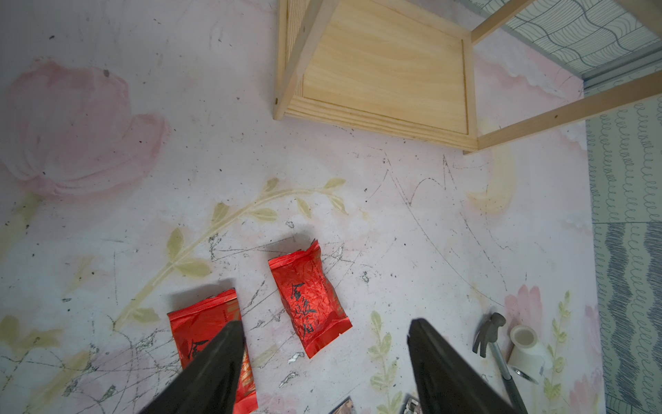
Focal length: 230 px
Question: Distance from camera to the surface at <532, 23> minus distance to the surface at <384, 318>: what is it? (in centimetres) Format: JSON
Answer: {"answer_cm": 18.3}

Question: What is the distance between the camera and the surface at <58, 261>? (in centimetres) Format: JSON
Answer: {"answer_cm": 18.1}

Question: When you look at this picture and think about how far things are from the camera, which would you say is nearer, the surface at <330, 362> or the surface at <76, 164>? Format: JSON
Answer: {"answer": "surface at <76, 164>"}

Question: What's the camera's distance to the surface at <226, 181>? (in centimetres) Format: JSON
Answer: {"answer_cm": 23.2}

Question: How much distance separates the camera from the surface at <53, 389>? (in centimetres) Format: JSON
Answer: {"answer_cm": 17.3}

